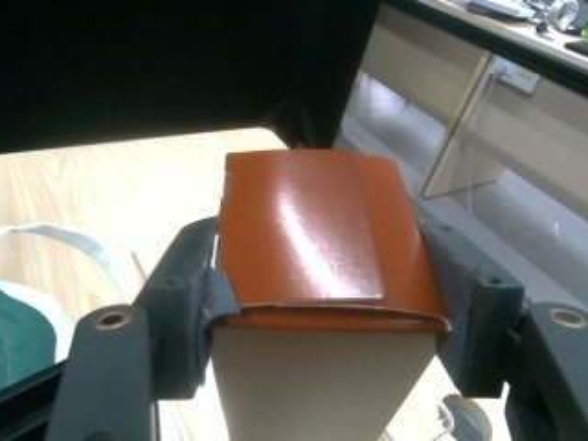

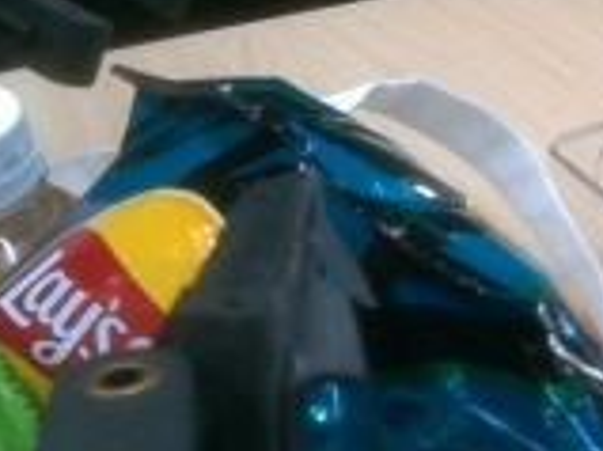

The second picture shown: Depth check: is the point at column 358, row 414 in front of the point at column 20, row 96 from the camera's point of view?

yes

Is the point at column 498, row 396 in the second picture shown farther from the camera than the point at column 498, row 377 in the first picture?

yes

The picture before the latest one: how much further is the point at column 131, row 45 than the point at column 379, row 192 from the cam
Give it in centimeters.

111.4

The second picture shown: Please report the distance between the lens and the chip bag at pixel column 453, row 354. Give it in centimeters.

9.9

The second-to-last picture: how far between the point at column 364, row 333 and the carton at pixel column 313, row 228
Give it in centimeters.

2.5

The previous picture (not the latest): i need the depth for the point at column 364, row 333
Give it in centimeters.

7.7

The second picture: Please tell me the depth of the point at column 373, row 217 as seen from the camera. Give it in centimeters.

8.7

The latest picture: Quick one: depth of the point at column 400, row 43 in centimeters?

55.2

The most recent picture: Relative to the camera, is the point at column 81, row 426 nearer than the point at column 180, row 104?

yes

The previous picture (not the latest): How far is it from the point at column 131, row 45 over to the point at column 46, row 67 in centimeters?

25.1

